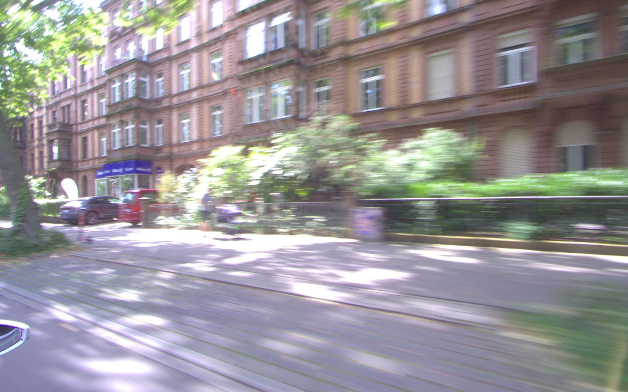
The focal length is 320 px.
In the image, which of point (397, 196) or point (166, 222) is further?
point (166, 222)

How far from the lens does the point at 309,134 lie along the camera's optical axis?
39.0ft

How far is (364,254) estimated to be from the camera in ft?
26.2

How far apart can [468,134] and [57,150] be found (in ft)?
129

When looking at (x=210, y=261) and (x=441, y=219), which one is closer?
(x=210, y=261)

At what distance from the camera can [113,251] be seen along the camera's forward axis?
9149mm

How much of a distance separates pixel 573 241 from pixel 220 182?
12.5m

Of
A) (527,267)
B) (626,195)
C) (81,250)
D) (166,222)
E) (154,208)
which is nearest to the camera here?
(527,267)

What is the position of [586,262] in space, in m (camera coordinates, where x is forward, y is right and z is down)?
(6.53, 5.53, 1.19)

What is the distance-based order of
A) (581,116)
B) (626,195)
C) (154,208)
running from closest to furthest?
(626,195) < (581,116) < (154,208)

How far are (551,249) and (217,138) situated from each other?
20.1 meters

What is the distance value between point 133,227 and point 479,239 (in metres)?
16.3

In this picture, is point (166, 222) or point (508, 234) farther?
point (166, 222)

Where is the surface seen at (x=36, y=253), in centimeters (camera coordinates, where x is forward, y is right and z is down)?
(886, -766, 137)

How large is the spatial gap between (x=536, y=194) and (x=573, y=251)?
1516mm

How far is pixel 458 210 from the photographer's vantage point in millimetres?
9181

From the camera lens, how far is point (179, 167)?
25.1 metres

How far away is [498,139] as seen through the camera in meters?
13.3

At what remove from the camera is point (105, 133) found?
31258mm

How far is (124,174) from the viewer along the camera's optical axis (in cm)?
2622

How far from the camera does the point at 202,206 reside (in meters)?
11.8

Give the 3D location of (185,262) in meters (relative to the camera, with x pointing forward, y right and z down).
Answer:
(7.48, -3.01, 1.35)

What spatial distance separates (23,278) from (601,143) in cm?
1741
